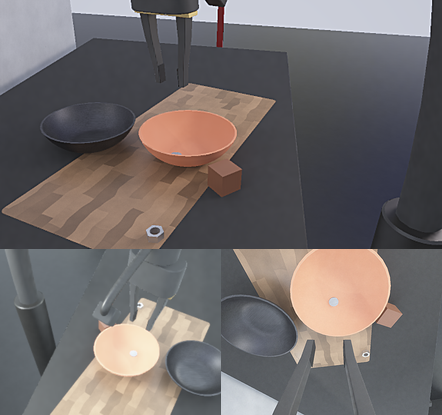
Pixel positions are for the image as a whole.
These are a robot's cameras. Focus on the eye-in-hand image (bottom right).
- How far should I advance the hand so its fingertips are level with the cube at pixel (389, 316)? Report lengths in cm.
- 9.7 cm
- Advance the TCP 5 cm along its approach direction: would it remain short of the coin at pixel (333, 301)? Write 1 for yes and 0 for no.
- 1
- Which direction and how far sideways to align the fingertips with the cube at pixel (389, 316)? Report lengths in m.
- Right 0.109 m
